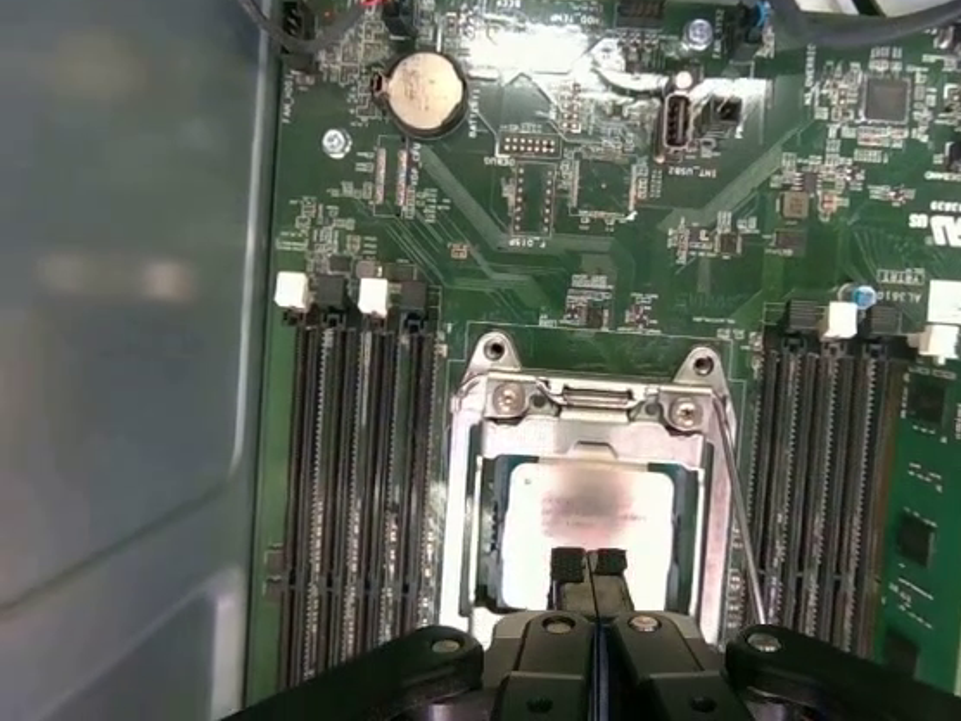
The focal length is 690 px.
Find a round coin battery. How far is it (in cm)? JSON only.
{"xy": [422, 92], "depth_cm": 17.7}
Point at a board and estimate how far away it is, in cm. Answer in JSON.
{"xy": [571, 222], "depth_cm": 18.3}
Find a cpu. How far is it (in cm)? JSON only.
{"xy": [588, 502], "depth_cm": 17.7}
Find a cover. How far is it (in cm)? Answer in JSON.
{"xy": [597, 400], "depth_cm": 17.8}
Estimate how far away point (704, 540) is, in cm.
18.2
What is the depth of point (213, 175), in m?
0.158
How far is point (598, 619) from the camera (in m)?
0.121
